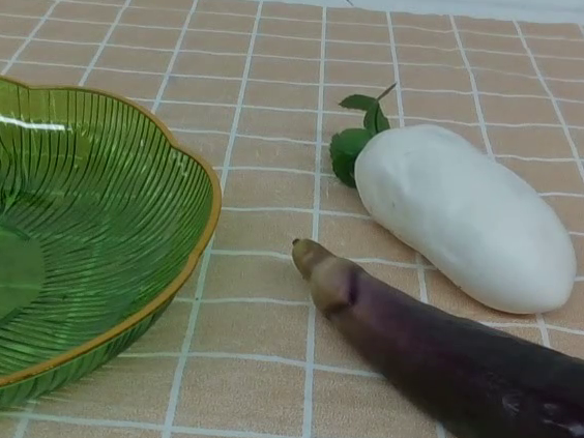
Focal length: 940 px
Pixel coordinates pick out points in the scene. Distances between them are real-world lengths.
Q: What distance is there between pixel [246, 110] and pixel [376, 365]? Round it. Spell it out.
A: Twenty-five centimetres
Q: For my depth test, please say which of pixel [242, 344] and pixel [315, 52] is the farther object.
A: Pixel [315, 52]
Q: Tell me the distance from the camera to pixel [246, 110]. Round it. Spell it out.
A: Fifty-seven centimetres
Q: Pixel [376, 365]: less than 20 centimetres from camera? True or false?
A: False
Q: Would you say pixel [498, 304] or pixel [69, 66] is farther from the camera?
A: Pixel [69, 66]
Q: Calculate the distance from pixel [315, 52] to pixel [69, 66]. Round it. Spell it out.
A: Seventeen centimetres
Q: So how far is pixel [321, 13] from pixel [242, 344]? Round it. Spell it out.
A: Forty-two centimetres
